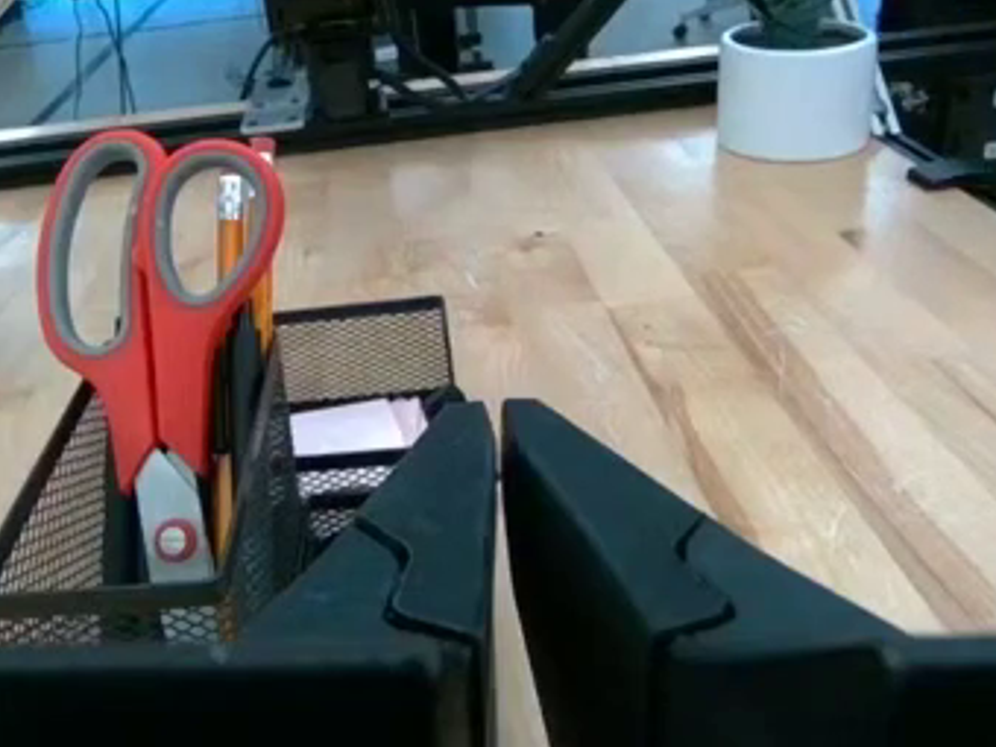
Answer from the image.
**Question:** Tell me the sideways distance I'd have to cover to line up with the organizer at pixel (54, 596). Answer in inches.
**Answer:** left 3.2 inches

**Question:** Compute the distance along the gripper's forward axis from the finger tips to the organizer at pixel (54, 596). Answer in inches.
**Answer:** about 2.5 inches

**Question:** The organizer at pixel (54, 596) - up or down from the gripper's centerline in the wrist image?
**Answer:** down

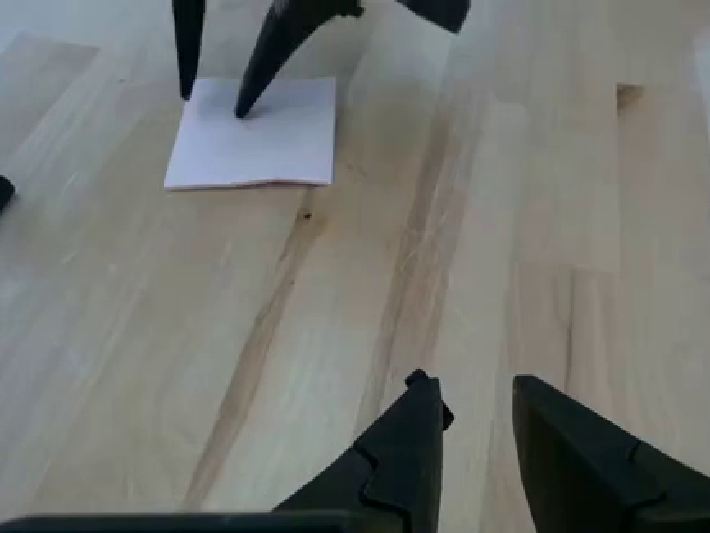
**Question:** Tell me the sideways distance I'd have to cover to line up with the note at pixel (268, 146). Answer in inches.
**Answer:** left 3.3 inches

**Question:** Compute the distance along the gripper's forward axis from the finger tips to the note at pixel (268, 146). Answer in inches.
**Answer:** about 6.5 inches

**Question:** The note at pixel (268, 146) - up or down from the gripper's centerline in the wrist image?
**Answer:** up

